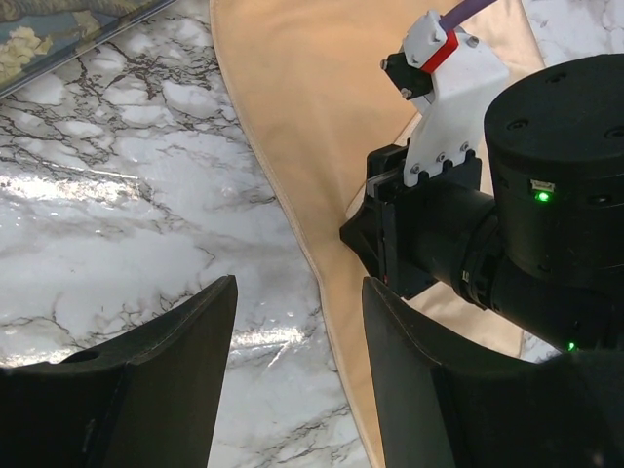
What's the spatial distance between the spot at pixel (x=310, y=297) and the spot at pixel (x=49, y=161)?
1: 0.410 m
2: 0.212 m
3: 1.537 m
4: 0.794 m
2
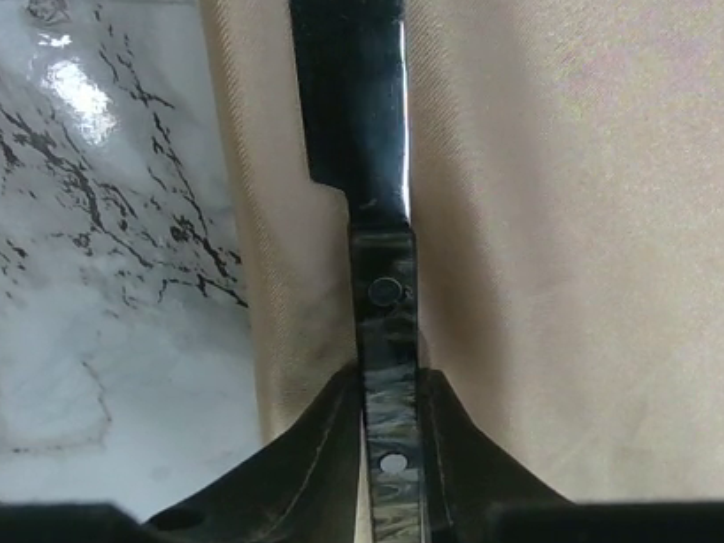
What's the spatial distance between the spot at pixel (x=716, y=321) and the spot at pixel (x=48, y=425)?
1: 0.038 m
2: 0.300 m
3: 0.076 m
4: 0.150 m
4
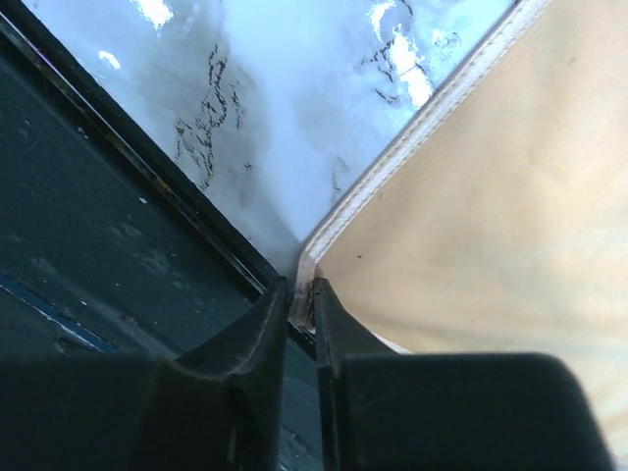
What's the spatial distance between the spot at pixel (x=425, y=343) and the spot at pixel (x=29, y=331)?
1: 0.063 m
2: 0.102 m
3: 0.163 m
3
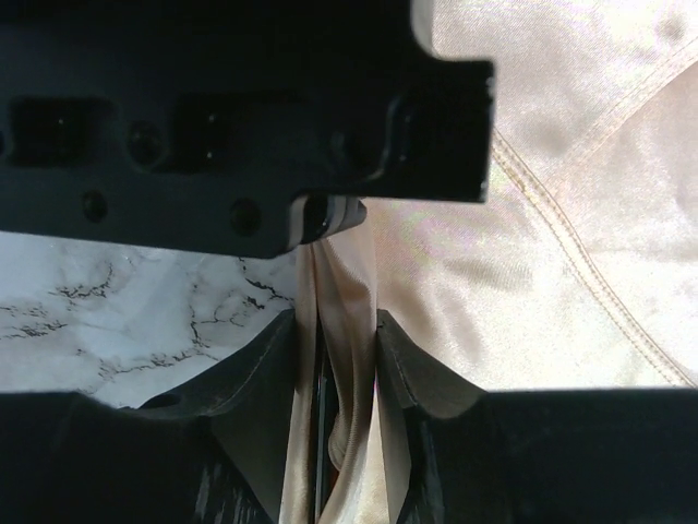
What's the spatial distance between the spot at pixel (x=267, y=335) and the spot at pixel (x=239, y=261)?
1: 0.017 m
2: 0.038 m
2
